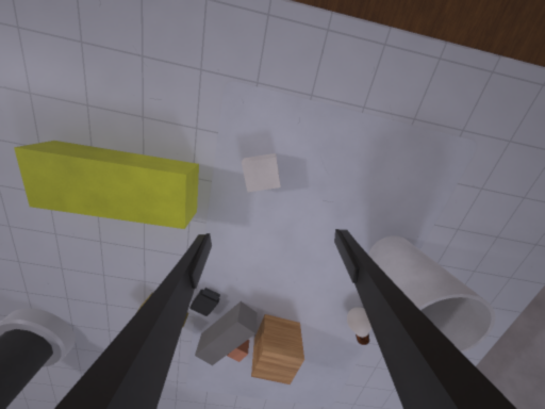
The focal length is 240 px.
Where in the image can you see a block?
[261,173]

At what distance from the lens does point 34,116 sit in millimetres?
216

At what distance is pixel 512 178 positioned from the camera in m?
0.239

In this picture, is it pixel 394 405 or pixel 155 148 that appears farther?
pixel 394 405

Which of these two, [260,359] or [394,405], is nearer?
[260,359]

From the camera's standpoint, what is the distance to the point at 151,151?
22.9cm

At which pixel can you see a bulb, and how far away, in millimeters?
(359, 325), 282 millimeters

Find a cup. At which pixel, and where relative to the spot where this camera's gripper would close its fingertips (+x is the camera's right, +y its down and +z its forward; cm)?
(434, 287), offset (12.5, 4.5, 4.9)

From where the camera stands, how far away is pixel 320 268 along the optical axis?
284 mm

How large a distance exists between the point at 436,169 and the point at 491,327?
0.140 meters

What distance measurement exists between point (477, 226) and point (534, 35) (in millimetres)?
1064

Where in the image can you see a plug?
[204,301]

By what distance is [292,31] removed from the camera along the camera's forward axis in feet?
0.625

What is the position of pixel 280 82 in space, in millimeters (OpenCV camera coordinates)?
(7, -106, 205)

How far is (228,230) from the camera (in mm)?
263

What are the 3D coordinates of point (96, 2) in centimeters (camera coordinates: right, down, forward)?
(-13.7, -15.7, 18.3)

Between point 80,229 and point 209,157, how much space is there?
0.566 ft

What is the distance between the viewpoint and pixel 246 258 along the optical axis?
27.8 centimetres

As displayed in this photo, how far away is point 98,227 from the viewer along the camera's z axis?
262 mm

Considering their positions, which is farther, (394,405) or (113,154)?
(394,405)

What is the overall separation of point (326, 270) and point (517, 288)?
24.4 cm
